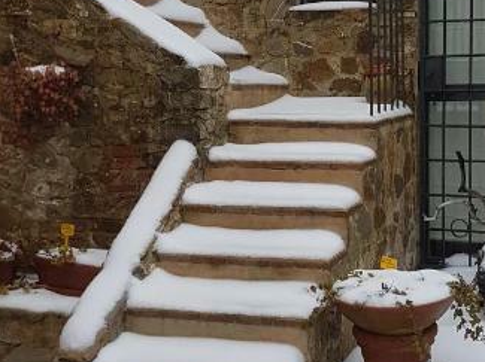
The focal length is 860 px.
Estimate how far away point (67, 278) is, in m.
4.484
